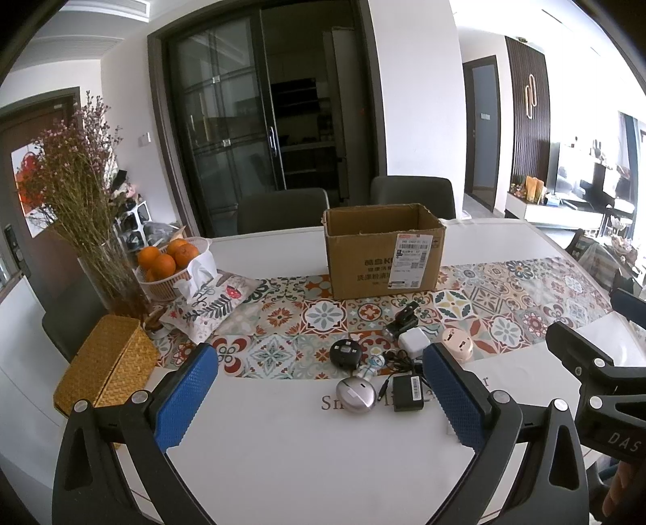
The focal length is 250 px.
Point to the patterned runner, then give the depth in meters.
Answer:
(505, 311), 0.425 meters

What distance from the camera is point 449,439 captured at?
0.26 metres

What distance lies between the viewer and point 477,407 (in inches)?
2.40

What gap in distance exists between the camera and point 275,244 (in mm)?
784

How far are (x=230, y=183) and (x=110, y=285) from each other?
147.9 cm

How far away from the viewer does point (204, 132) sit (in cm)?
144.9

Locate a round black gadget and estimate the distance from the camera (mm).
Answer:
(344, 352), 386 mm

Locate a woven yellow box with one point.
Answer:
(107,364)

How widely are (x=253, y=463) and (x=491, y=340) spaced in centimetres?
45.5

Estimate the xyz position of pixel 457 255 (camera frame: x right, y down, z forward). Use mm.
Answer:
(385, -55, 620)

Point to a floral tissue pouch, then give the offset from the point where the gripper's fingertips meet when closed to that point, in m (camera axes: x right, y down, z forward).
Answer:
(214, 301), offset (-0.222, 0.021, 0.357)

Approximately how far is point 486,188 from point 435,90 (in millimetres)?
2707

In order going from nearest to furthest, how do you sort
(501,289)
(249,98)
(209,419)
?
1. (209,419)
2. (501,289)
3. (249,98)

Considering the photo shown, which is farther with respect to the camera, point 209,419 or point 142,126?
point 142,126

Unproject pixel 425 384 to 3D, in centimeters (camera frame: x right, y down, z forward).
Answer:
(16.2, 16.8, 33.1)

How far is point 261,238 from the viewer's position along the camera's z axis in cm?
84.1

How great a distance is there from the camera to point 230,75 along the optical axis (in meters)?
1.21

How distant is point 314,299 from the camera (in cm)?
54.3

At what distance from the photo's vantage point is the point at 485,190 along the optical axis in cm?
311.3

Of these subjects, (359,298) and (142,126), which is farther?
(142,126)

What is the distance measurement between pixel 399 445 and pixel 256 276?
1.719ft
